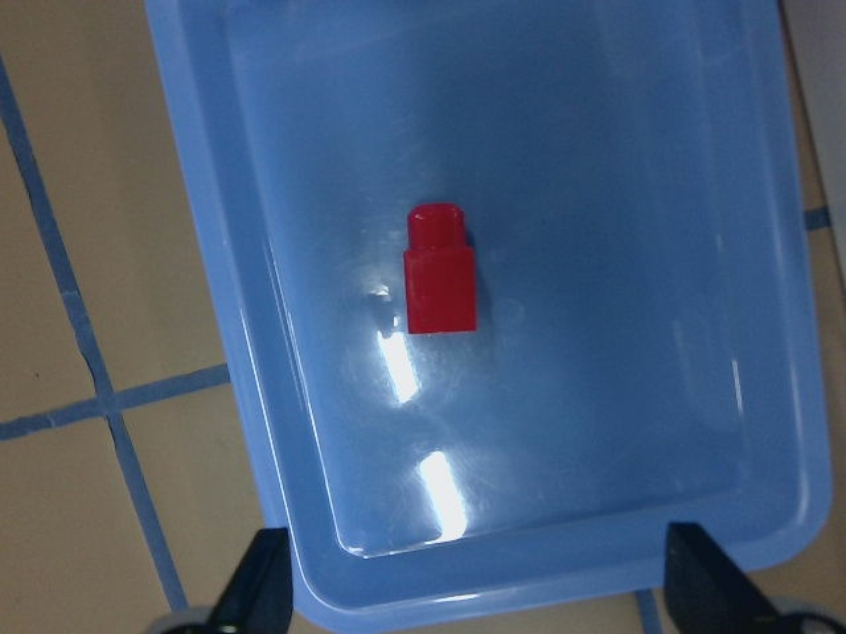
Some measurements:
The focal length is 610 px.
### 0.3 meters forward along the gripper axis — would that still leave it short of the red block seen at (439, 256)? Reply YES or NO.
NO

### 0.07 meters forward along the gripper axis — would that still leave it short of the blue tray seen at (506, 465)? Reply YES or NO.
YES

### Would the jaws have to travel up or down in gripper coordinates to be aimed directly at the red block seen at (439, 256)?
up

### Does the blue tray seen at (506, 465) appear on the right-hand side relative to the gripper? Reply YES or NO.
YES

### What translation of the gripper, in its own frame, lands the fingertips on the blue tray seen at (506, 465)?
0.027 meters to the right, 0.034 meters down, 0.149 meters forward

